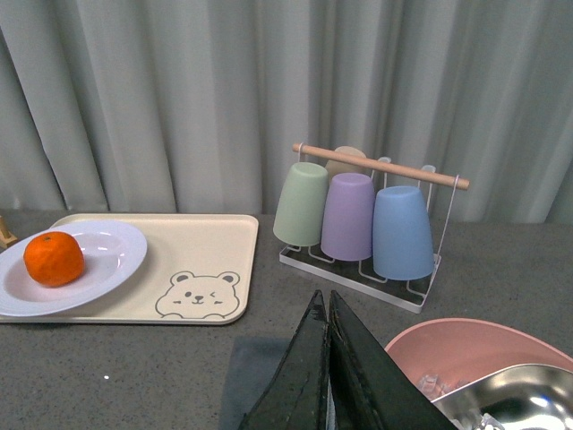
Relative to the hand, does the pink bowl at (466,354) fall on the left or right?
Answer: right
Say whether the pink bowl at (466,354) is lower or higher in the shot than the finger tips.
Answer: lower
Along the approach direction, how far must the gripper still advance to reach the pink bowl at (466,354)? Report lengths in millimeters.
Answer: roughly 157 mm
